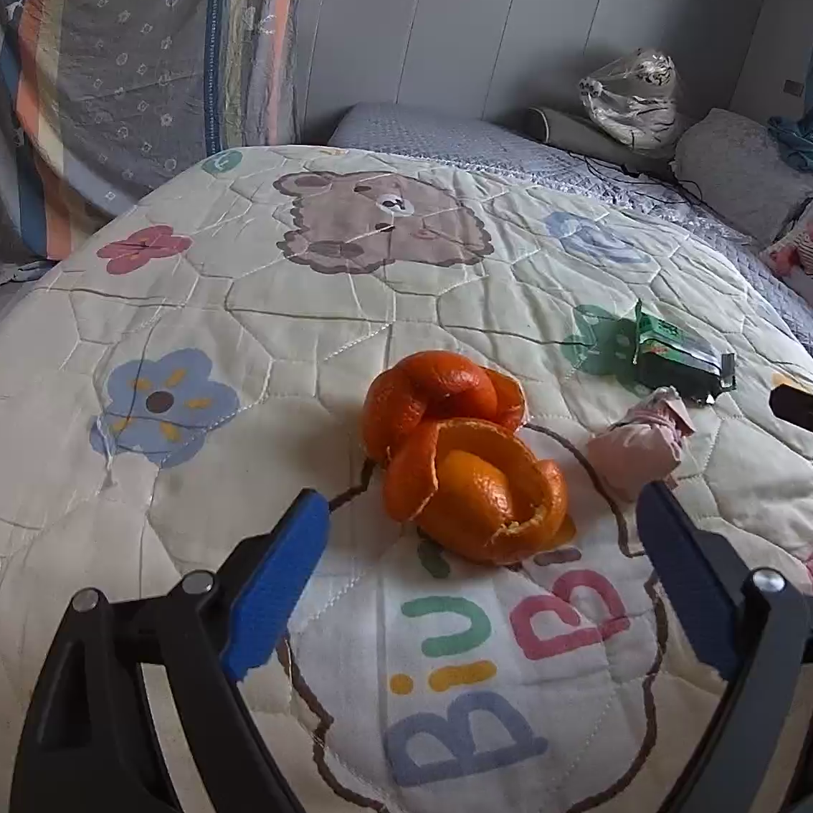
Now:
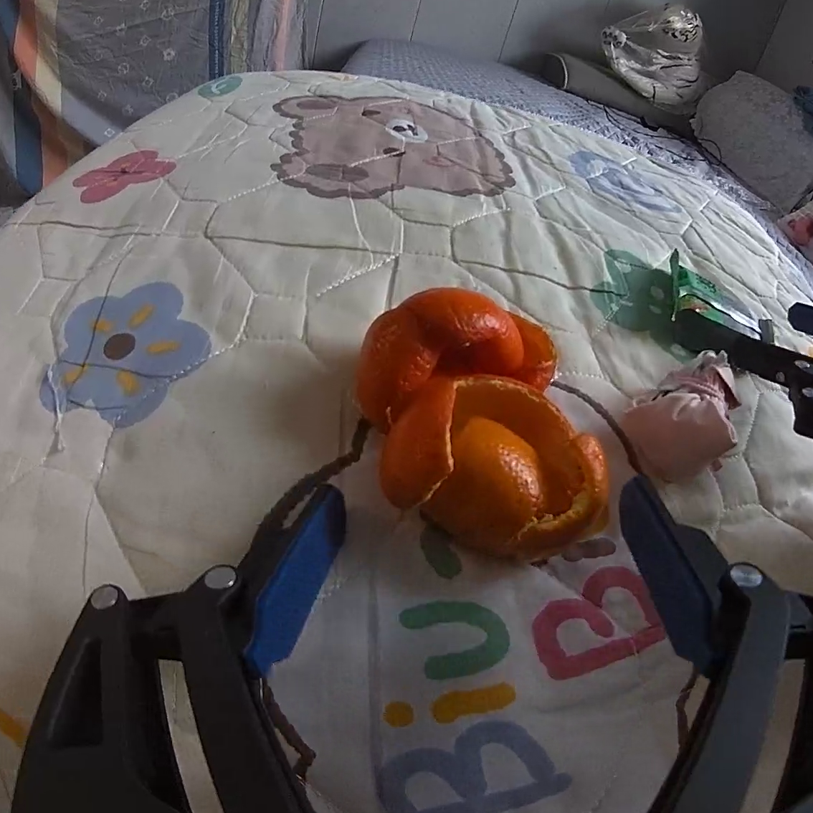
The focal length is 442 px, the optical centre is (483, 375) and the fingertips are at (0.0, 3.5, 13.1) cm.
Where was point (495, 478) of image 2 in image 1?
[470, 494]
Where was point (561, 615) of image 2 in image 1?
[534, 608]
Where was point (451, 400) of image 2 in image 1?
[434, 437]
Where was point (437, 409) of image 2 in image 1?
[424, 445]
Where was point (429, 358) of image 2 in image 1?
[418, 407]
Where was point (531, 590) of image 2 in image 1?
[508, 588]
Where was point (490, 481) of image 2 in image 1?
[466, 497]
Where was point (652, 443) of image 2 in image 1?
[610, 469]
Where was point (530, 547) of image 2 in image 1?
[502, 551]
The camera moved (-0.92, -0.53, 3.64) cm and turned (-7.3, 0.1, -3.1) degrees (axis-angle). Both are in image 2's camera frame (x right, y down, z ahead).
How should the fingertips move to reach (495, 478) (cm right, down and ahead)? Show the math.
In image 1: (470, 494)
Lens distortion: small
With the camera's turn undone = (470, 494) rotated by (7.3, -0.1, 3.1) degrees = (465, 434)
Disparity in y = 434 - 478 = -44 px
Pixels from centre = 434 - 375 = 59 px
Depth = (focal length × move down - pixels from centre × move ahead) / disparity = (442 × (-0.53) - 59 × 3.64) / (-44) = (-234.26 - 214.76) / (-44) = -449.02 / (-44) = 10.2 cm
Right of the camera = (x - centre x) × depth / focal length = (495 - 483) × 10.2 / 442 = 0.3 cm
Down from the camera = (y - centre y) × depth / focal length = (478 - 375) × 10.2 / 442 = 2.4 cm
From the fingertips = (right, down, depth) - fingertips = (0.3, 2.4, 10.2) - (0.0, 3.5, 13.1) = (0.3, -1.1, -2.9) cm
Would closing now pinch that exact spot? maybe
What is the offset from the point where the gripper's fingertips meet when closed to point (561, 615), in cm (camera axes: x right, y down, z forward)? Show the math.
In image 1: (534, 608)
Lens distortion: significant, but it mostly cancels in the depth
With the camera's turn undone = (534, 608) rotated by (7.3, -0.1, 3.1) degrees = (520, 542)
Disparity in y = 542 - 615 = -73 px
Pixels from centre = 542 - 375 = 167 px
Depth = (focal length × move down - pixels from centre × move ahead) / disparity = (442 × (-0.53) - 167 × 3.64) / (-73) = (-234.26 - 607.88) / (-73) = -842.14 / (-73) = 11.5 cm
Right of the camera ≈ 2.3 cm
Down from the camera ≈ 7.1 cm
From the fingertips = (right, down, depth) - fingertips = (2.3, 7.1, 11.5) - (0.0, 3.5, 13.1) = (2.3, 3.6, -1.6) cm
Would closing now pinch that exact spot? no
